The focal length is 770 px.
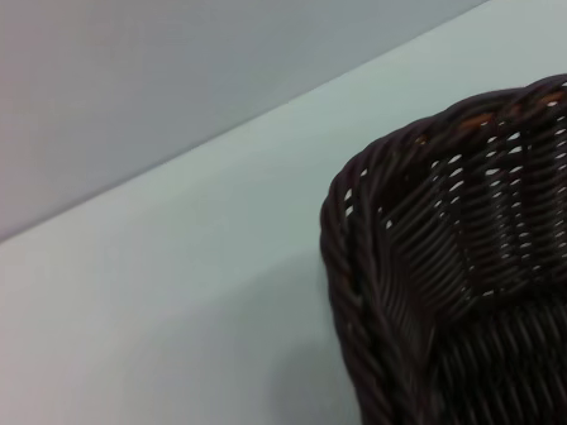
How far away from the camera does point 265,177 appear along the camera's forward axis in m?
0.414

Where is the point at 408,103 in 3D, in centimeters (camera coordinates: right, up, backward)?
(6.9, 6.1, -42.3)

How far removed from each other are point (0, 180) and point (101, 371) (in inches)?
4.07

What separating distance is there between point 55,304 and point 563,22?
1.036 ft

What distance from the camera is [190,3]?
1.132 feet

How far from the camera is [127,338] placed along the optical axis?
0.379 meters

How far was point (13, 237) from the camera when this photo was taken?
420mm

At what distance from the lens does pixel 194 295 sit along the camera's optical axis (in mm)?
385

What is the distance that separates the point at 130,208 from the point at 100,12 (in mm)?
122

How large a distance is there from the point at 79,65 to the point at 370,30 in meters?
0.161

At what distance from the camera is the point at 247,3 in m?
0.362

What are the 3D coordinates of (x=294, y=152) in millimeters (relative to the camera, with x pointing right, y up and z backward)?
(6, 33, -419)

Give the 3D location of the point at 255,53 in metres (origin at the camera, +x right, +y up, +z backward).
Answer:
(-0.014, 0.081, -0.391)

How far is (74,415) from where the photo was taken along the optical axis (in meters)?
0.363

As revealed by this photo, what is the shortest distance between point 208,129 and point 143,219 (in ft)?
0.195

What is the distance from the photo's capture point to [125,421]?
35.7 cm

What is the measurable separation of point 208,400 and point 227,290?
0.181 feet

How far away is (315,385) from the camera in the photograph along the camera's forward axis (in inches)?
13.81
